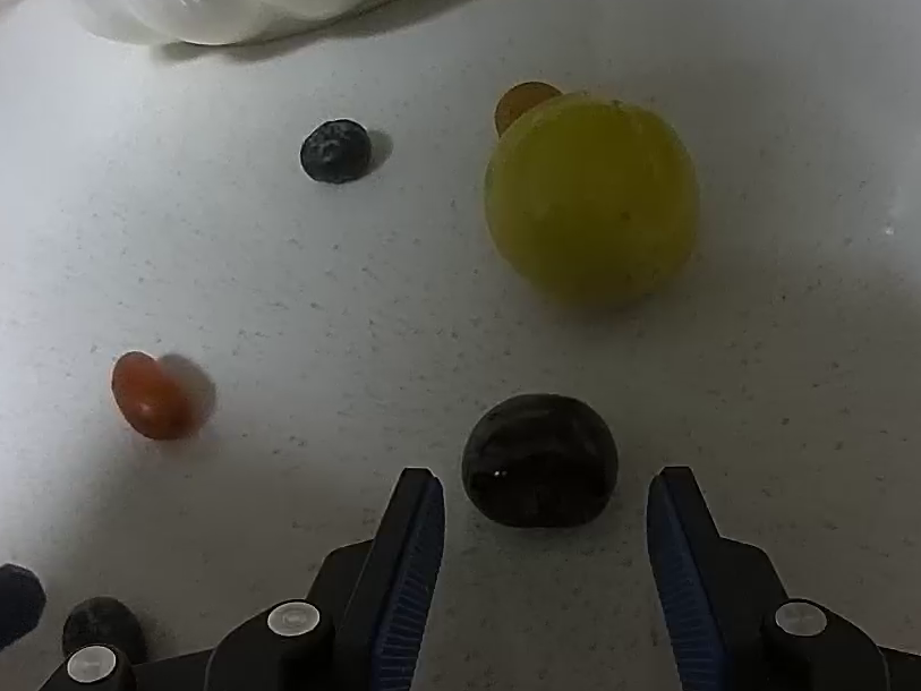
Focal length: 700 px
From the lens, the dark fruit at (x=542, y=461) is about 123 mm away.
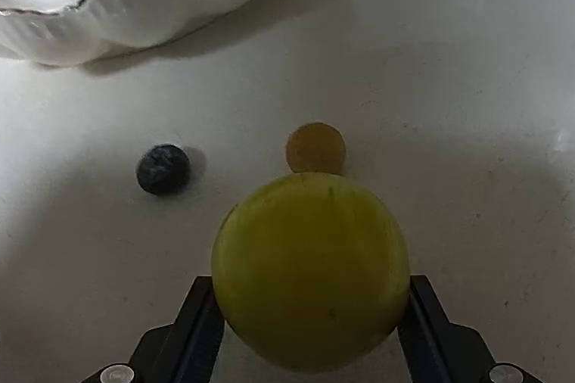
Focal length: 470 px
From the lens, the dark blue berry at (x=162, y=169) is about 174 mm away.
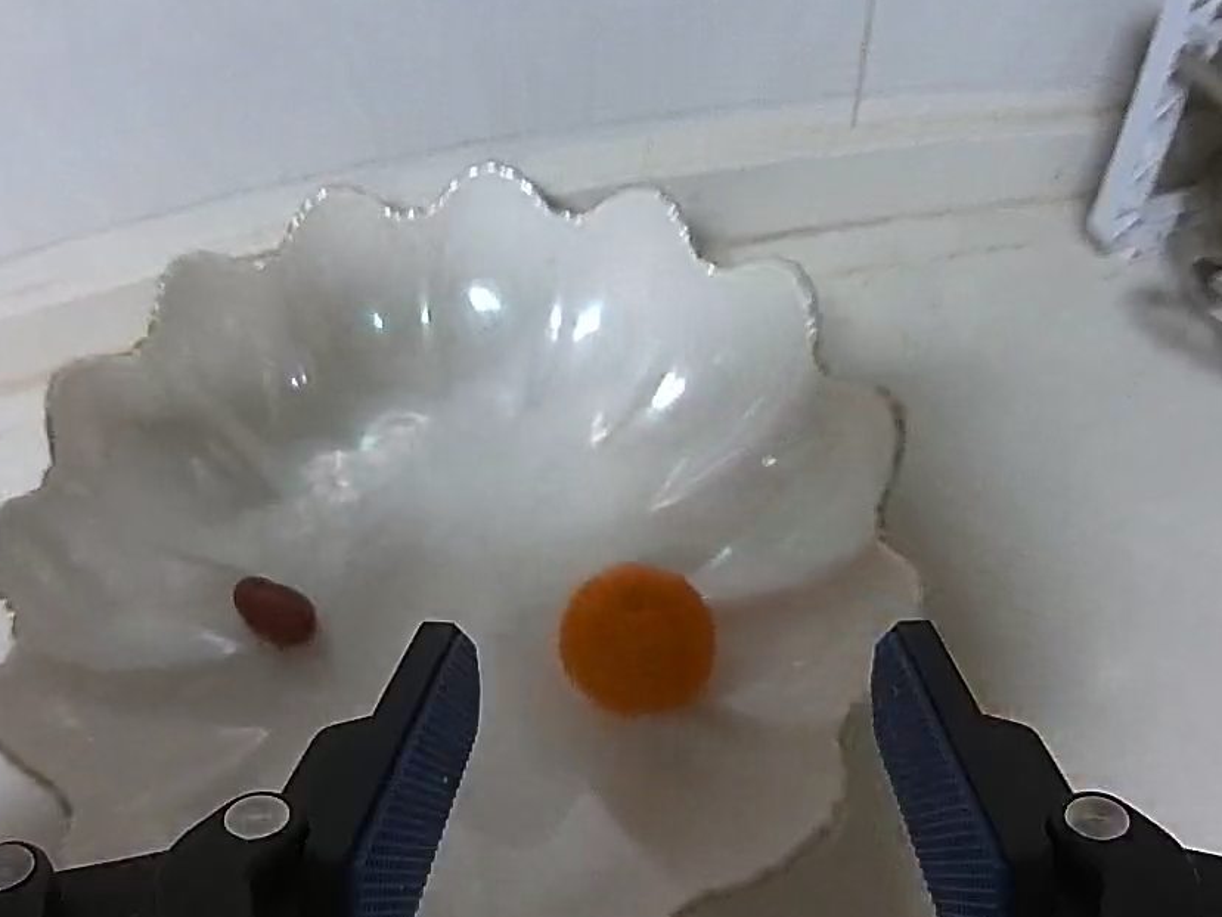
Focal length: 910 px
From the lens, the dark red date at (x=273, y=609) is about 267 mm away.
